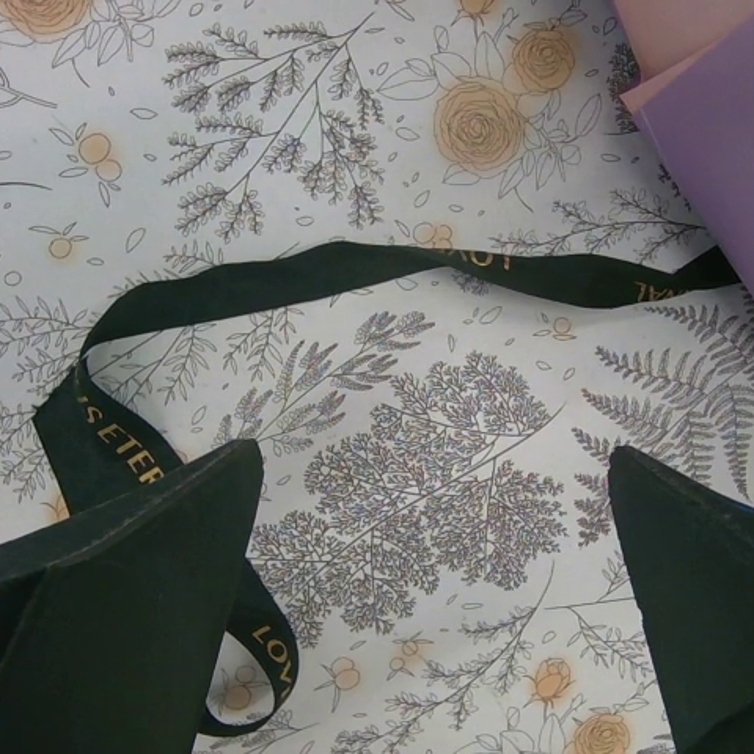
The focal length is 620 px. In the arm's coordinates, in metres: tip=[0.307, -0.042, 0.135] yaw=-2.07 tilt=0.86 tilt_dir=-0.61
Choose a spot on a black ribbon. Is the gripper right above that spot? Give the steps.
Black ribbon: at (102, 451)
Where the gripper would land: (403, 418)
Gap right in the image: about -0.124 m
Gap up in the image: about -0.013 m
Image right, in the arm's axes = (cos(yaw), sin(yaw)) = (cos(-2.07), sin(-2.07)) = (-0.479, -0.878)
Image up, in the arm's axes = (-sin(yaw), cos(yaw)) = (0.878, -0.479)
Move = gap right * image right + gap up * image up = -0.124 * (-0.479, -0.878) + (-0.013) * (0.878, -0.479) = (0.048, 0.115) m
New position = tip + move = (0.307, -0.042) + (0.048, 0.115) = (0.355, 0.073) m
Length of the move = sqrt(0.048^2 + 0.115^2) = 0.125 m
Lined up (within 0.02 m)? 0.125 >= 0.02, so no
